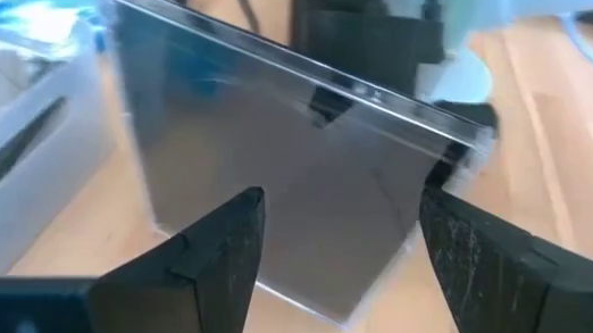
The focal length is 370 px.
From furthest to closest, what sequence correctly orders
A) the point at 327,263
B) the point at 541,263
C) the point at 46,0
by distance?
1. the point at 46,0
2. the point at 327,263
3. the point at 541,263

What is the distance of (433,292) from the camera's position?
217mm

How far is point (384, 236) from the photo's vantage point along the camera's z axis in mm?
141

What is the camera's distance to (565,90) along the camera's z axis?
0.38m

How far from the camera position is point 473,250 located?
3.08 inches

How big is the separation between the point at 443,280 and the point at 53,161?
0.20 metres

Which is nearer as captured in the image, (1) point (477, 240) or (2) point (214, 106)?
(1) point (477, 240)

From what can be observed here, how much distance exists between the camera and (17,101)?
16.8 cm

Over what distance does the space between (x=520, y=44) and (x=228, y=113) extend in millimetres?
429

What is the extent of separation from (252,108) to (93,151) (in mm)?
152

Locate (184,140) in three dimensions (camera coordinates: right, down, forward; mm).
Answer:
(-45, -11, 149)

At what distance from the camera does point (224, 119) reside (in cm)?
13.3

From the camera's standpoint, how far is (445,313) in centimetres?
21.1

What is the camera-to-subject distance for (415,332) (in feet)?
0.66

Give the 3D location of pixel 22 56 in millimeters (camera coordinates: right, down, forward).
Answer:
(-148, -59, 199)

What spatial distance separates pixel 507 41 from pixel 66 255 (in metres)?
0.47

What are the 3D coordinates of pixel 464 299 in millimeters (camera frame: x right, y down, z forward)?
(38, 30, 84)

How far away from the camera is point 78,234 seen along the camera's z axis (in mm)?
210

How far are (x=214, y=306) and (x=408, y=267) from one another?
17.9cm

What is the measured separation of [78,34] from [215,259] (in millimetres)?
184

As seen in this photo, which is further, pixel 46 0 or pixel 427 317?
pixel 46 0

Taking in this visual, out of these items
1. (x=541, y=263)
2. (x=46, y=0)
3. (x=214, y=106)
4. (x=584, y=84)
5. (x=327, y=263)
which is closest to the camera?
(x=541, y=263)

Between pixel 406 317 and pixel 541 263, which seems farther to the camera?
pixel 406 317
